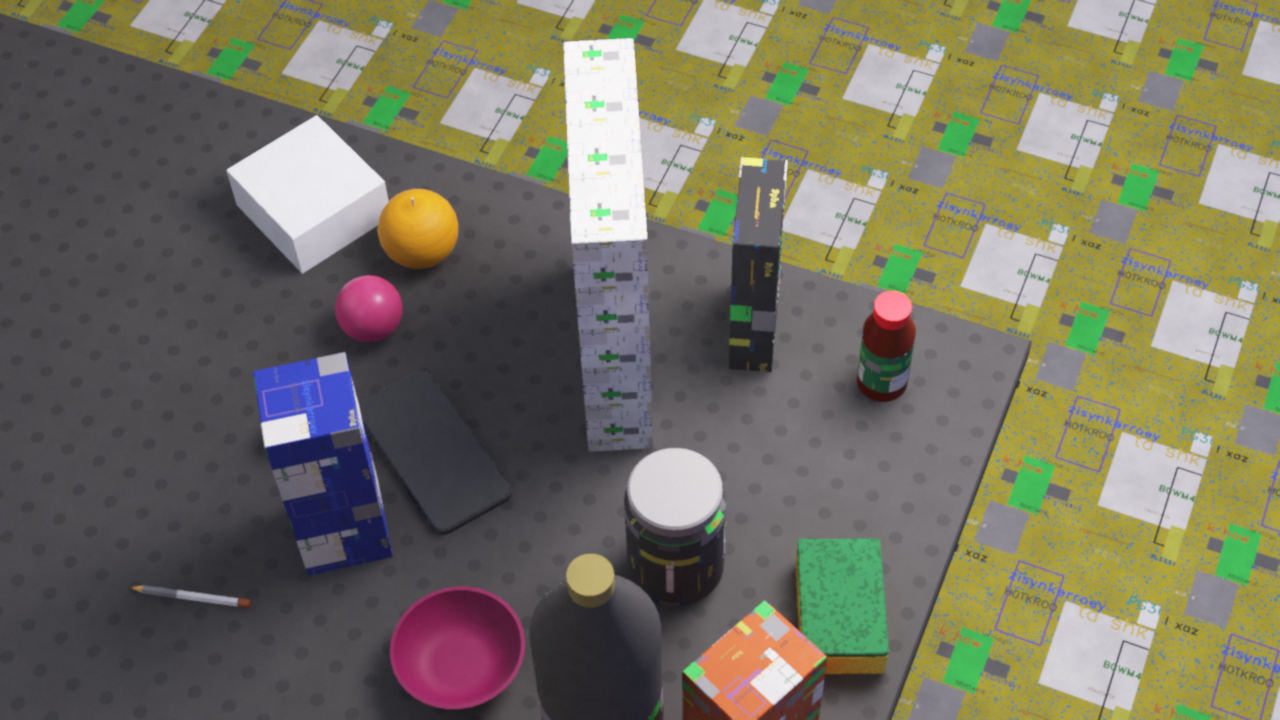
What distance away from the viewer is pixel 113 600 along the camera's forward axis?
1566mm

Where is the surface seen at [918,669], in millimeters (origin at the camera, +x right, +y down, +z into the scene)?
(333, 370, 2302)

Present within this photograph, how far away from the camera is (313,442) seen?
142.2cm

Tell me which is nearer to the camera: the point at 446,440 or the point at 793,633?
the point at 793,633

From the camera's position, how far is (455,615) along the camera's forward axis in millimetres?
1539

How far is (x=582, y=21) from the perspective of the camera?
2.925 meters

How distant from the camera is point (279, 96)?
112.23 inches

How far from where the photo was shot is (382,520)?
153.3 cm

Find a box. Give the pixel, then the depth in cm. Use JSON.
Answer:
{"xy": [609, 242], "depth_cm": 140.3}

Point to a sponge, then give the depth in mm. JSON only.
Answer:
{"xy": [843, 603], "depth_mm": 1509}

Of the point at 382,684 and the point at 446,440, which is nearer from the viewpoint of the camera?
the point at 382,684

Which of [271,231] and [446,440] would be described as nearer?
[446,440]

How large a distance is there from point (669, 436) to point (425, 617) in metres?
0.265

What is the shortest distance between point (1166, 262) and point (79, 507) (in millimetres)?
1592

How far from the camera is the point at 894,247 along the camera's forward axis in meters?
2.665

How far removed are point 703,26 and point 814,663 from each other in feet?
5.553

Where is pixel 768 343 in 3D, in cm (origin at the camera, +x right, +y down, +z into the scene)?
(11.0, -1.4, 164.4)

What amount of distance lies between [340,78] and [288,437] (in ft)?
5.050

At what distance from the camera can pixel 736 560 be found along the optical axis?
1575 mm
